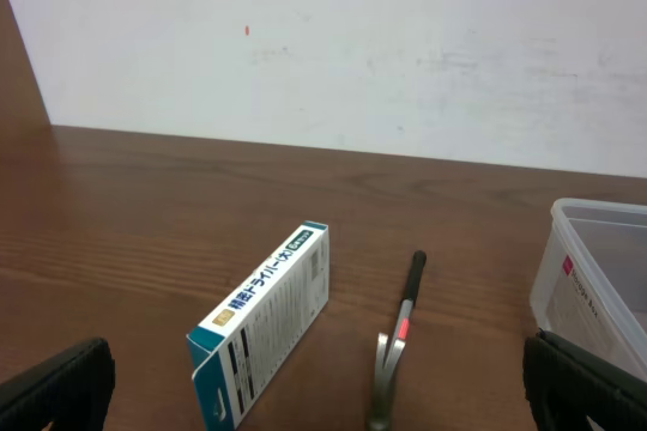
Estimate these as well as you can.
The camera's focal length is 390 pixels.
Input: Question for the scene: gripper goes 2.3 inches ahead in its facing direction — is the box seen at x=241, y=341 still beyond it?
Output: yes
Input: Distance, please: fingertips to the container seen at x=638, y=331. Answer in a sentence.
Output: The fingertips are 7.4 inches from the container seen at x=638, y=331.
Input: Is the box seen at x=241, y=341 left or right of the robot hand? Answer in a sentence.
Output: That's left.
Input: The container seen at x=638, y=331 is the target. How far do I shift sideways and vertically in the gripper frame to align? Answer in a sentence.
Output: To center the container seen at x=638, y=331 on the tool axis, the gripper moves 6.2 inches right and 2.6 inches down.
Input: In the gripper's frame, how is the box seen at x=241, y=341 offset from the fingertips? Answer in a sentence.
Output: The fingertips will meet the box seen at x=241, y=341 after a gripper-frame move of 2.0 inches left, 3.6 inches down and 3.8 inches forward.
